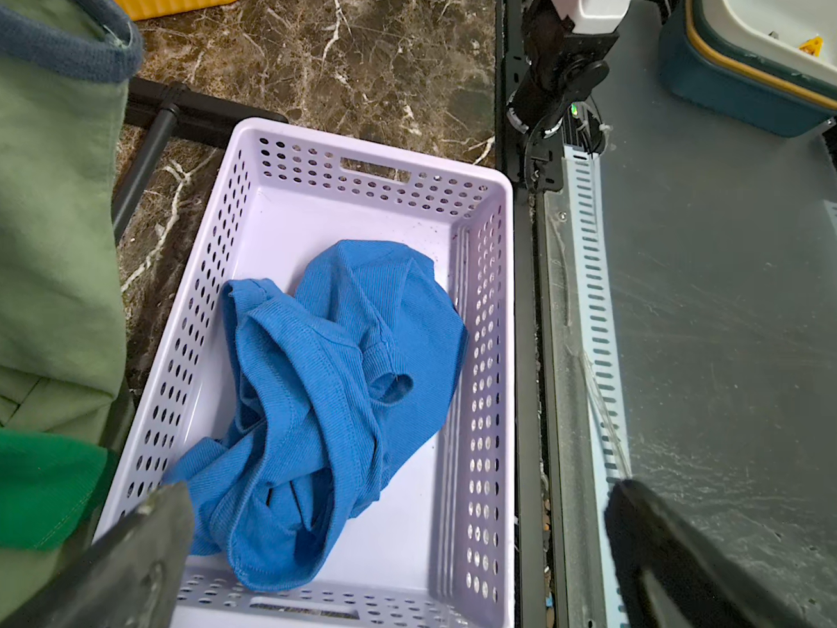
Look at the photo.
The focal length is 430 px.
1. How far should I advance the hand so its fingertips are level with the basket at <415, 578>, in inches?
5.2
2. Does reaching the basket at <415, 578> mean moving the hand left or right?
right
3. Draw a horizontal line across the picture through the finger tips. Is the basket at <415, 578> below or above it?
below
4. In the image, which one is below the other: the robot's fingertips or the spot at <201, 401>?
the robot's fingertips
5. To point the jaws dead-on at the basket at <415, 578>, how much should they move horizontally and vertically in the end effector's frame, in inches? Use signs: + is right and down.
0.7, 10.8
